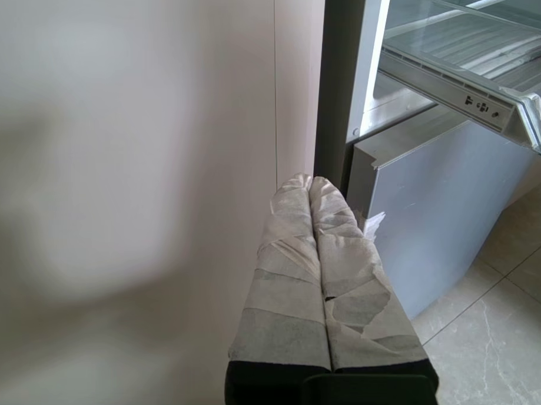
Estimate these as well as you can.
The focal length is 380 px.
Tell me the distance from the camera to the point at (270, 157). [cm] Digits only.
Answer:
51.0
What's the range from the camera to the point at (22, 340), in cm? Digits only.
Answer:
44.0
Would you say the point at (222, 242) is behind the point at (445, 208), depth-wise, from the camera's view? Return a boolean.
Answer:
False
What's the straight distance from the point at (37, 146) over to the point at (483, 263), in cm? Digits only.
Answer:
144.3
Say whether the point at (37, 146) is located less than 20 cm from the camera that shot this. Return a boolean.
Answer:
False
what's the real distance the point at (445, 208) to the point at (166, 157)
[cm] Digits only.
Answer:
59.2
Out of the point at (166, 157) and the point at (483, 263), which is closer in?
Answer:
point at (166, 157)
